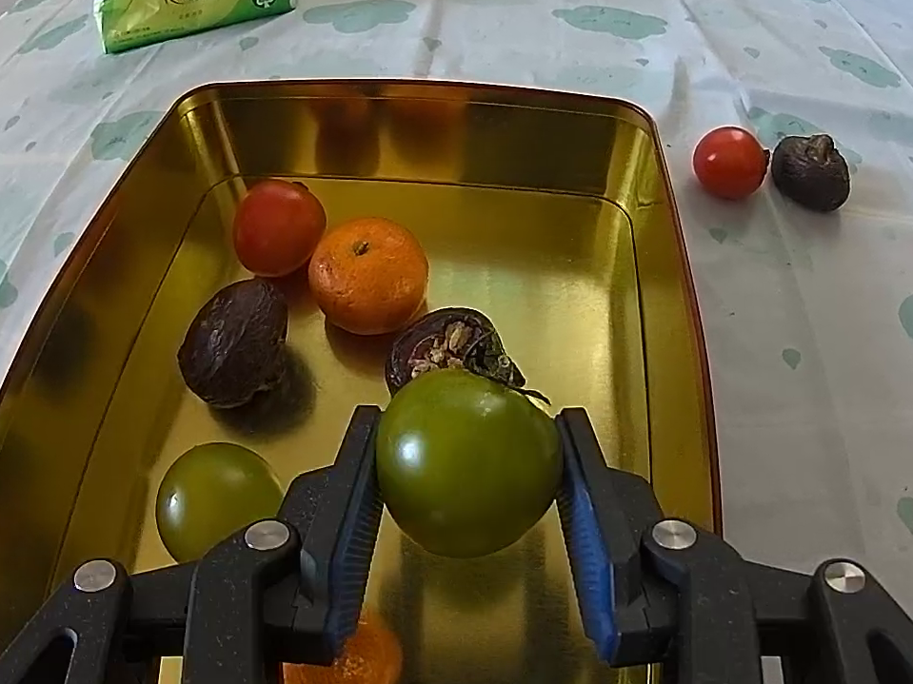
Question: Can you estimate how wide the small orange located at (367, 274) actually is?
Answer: 0.037 metres

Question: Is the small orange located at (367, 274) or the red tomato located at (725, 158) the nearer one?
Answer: the small orange

